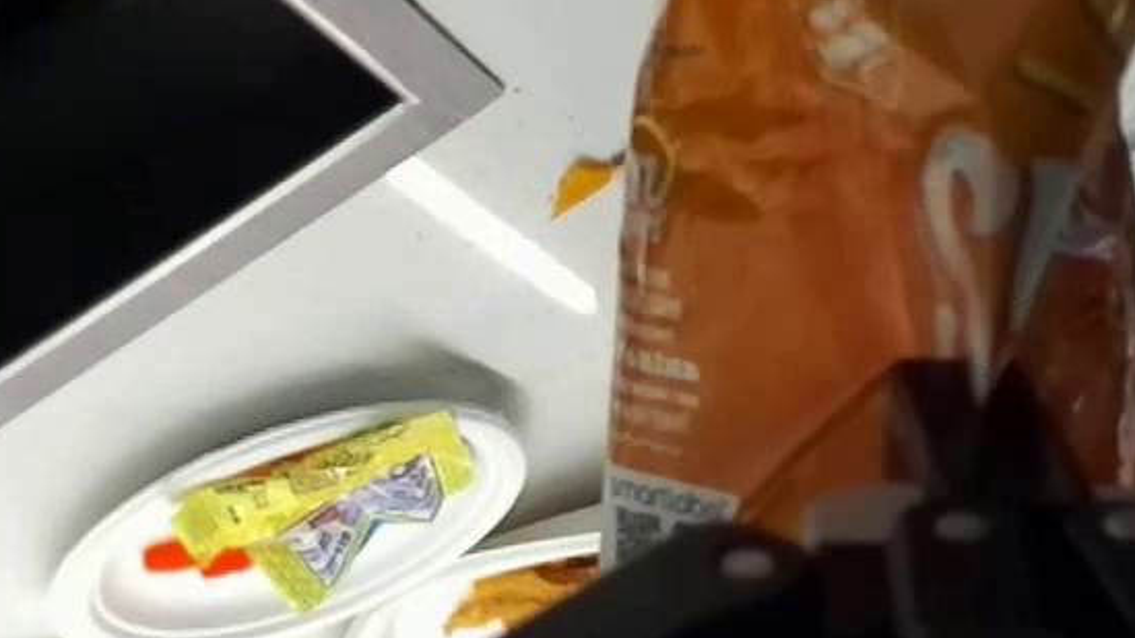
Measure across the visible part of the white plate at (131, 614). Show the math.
Physical span ~ 14.8 cm
Edge pixels: (49, 611), (522, 453)
Apparent span = sqrt((522 - 49)**2 + (611 - 453)**2) = 499 px
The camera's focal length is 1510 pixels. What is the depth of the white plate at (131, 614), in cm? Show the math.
Distance from the camera = focal length * physical span / apparent span = 1510 * 14.8 / 499 = 44.8 cm
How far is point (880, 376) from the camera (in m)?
0.160
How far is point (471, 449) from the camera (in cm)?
47.4
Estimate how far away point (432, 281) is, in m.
0.411
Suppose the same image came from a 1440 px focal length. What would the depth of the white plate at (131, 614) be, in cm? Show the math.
Distance from the camera = focal length * physical span / apparent span = 1440 * 14.8 / 499 = 42.7 cm
